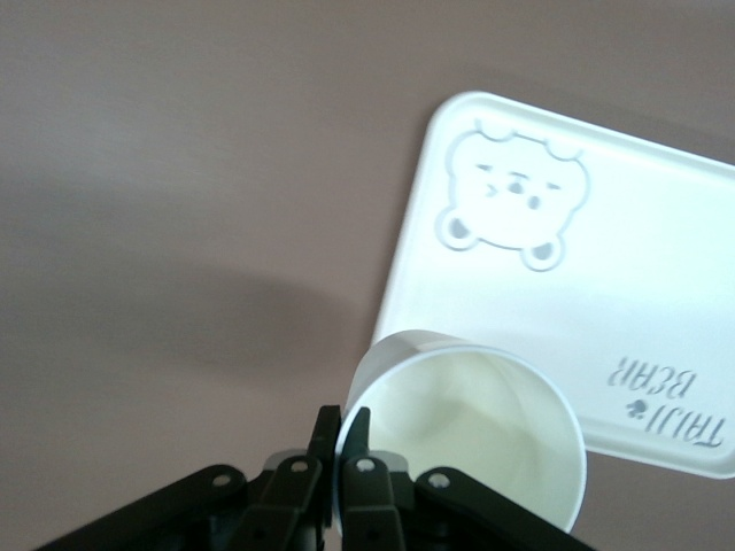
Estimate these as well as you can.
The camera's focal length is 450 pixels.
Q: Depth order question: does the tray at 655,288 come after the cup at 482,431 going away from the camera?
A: yep
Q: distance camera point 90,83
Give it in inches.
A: That's 11.1 in.
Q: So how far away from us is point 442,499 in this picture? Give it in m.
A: Its depth is about 0.104 m.
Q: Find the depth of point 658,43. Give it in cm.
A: About 30.4 cm from the camera.
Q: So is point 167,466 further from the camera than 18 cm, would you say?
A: yep
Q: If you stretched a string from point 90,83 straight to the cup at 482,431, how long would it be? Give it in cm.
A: Estimated: 31.2 cm.
